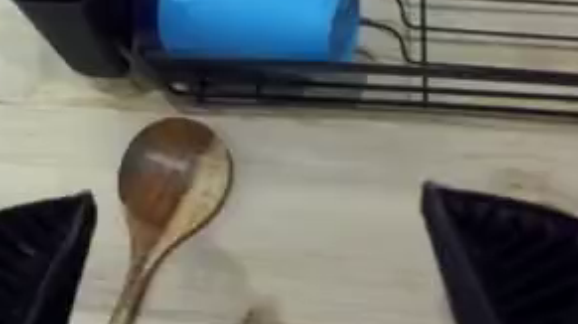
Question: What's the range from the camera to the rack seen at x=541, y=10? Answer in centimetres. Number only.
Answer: 51.5

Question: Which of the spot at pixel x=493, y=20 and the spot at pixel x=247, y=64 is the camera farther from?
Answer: spot at pixel x=493, y=20

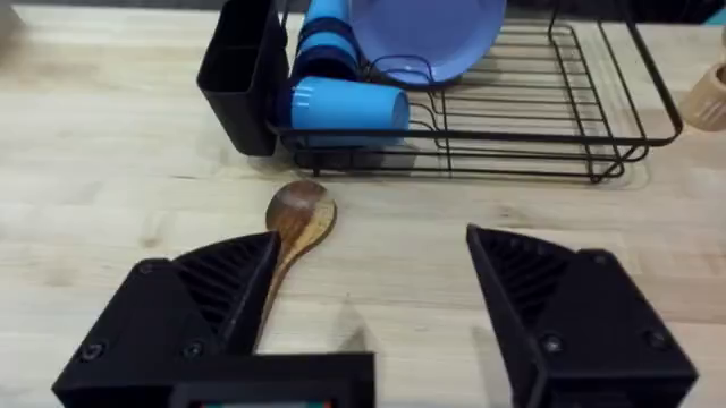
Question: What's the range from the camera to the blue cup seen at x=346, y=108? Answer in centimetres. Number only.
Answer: 39.5

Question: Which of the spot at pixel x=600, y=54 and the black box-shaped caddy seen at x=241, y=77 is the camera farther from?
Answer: spot at pixel x=600, y=54

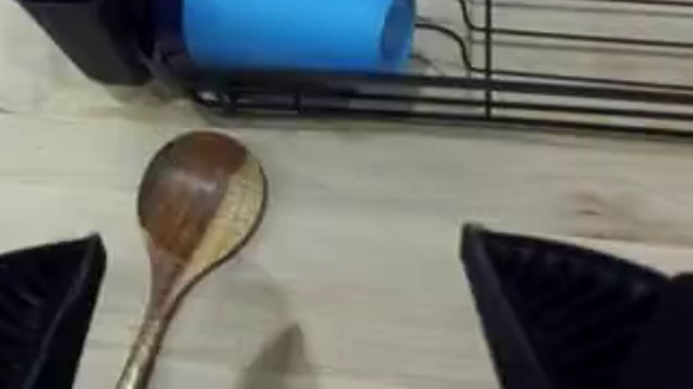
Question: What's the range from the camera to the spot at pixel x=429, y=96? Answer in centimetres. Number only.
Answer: 47.6

